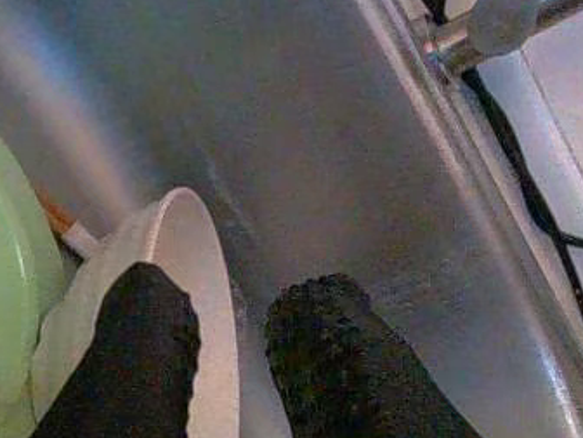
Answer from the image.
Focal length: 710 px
**Question:** Based on this photo, what's the distance between the spot at pixel (545, 77) and the spot at pixel (427, 407)?
[A] 572 millimetres [B] 392 millimetres
**Answer:** B

**Question:** What depth would a depth sensor at the camera report for the spot at pixel (379, 230)?
[A] 1107 millimetres [B] 360 millimetres [C] 631 millimetres
**Answer:** B

**Question:** From where the camera stands, is the spot at pixel (212, 84) or the spot at pixel (427, 407) closer?
[A] the spot at pixel (427, 407) [B] the spot at pixel (212, 84)
**Answer:** A

**Question:** How far does the camera sit from the spot at pixel (323, 152)?
[A] 200 millimetres [B] 349 millimetres
**Answer:** B

**Question:** The spot at pixel (545, 77) vs the spot at pixel (469, 26): is the first one farther from the camera?
[A] Yes [B] No
**Answer:** A

**Question:** what's the real distance the spot at pixel (212, 84) to the spot at pixel (379, 230)
[A] 69 millimetres [B] 111 millimetres [C] 179 millimetres
**Answer:** B

**Question:** How far back from the lens is the spot at pixel (221, 315)?
[A] 639 millimetres [B] 340 millimetres
**Answer:** B

